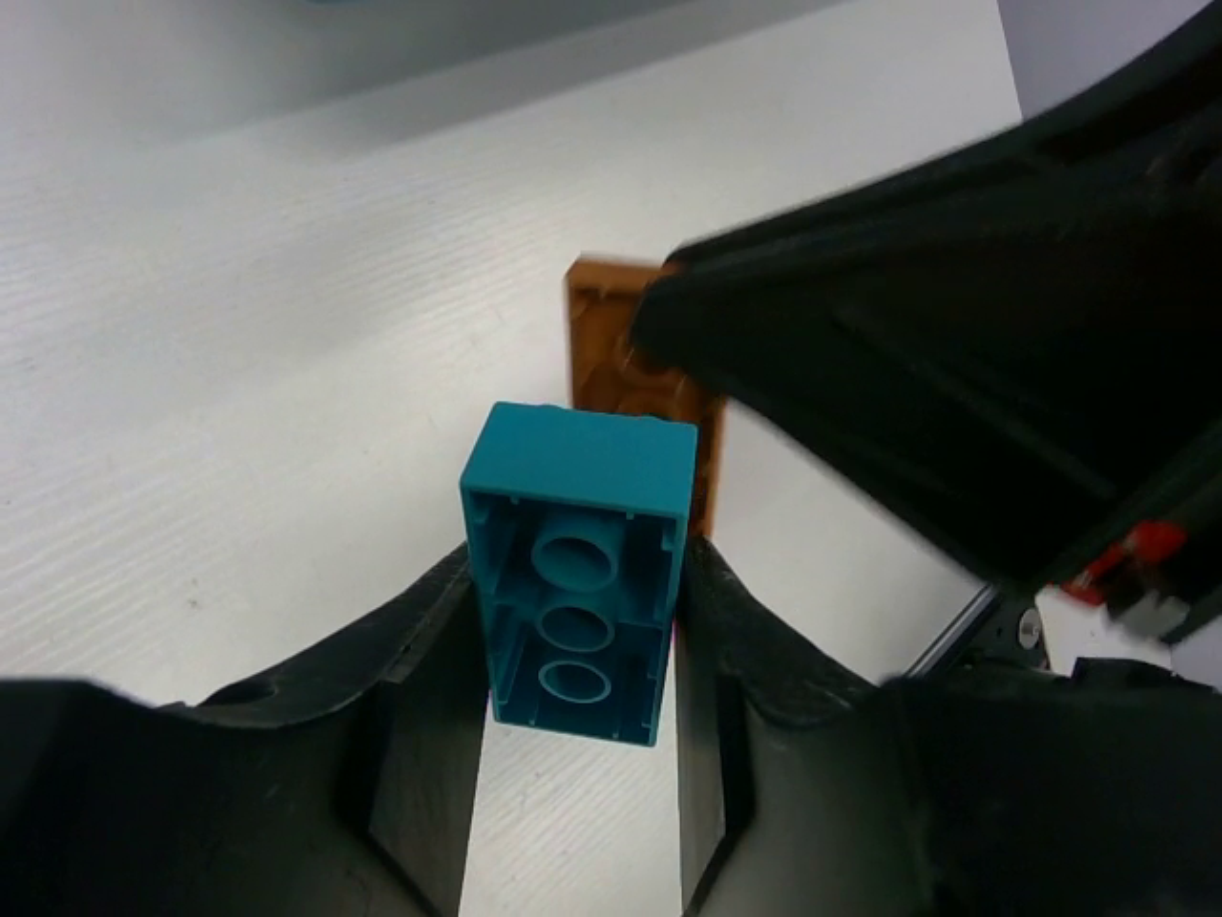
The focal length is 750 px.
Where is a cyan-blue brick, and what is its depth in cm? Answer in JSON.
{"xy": [575, 495], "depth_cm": 10.1}
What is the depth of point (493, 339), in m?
0.303
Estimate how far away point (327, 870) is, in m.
0.066
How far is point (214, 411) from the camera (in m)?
0.247
